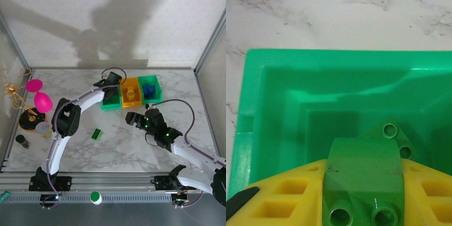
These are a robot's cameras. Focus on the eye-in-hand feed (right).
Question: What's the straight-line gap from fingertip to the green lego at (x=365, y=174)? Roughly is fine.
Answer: approximately 19 millimetres

